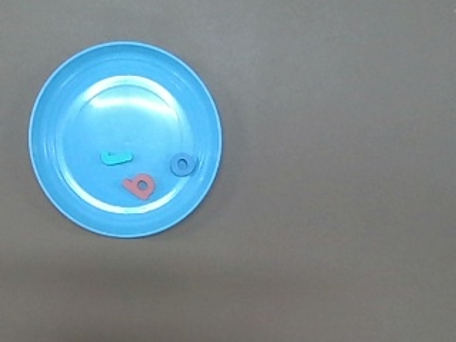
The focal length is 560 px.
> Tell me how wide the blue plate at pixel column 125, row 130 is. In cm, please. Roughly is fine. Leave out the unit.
20
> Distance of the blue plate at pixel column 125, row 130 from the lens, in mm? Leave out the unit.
582
